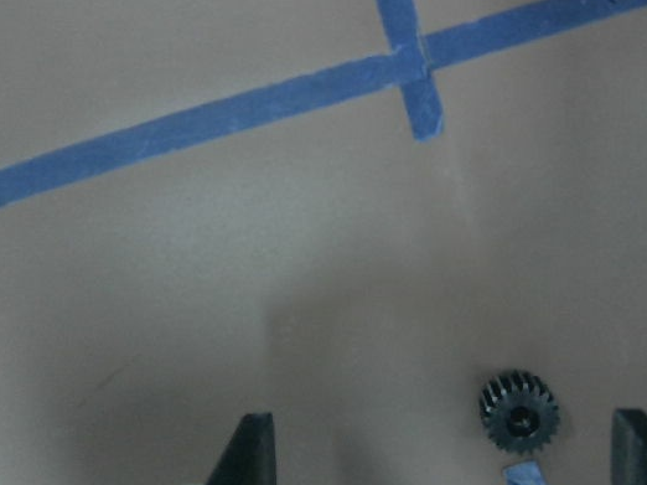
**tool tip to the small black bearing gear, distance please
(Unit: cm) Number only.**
2.4

